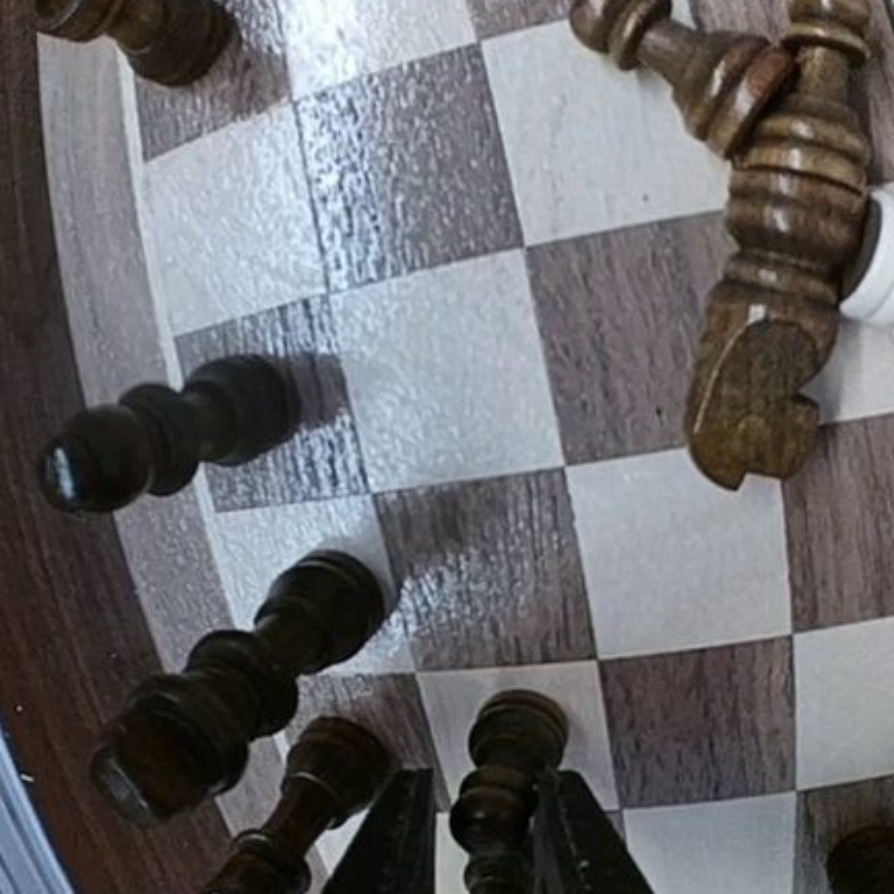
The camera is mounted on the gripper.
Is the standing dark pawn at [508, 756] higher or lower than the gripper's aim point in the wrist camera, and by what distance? 0.4 cm up
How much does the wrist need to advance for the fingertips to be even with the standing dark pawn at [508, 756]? Approximately 0.6 cm
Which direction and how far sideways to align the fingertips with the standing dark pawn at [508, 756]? 0.4 cm right
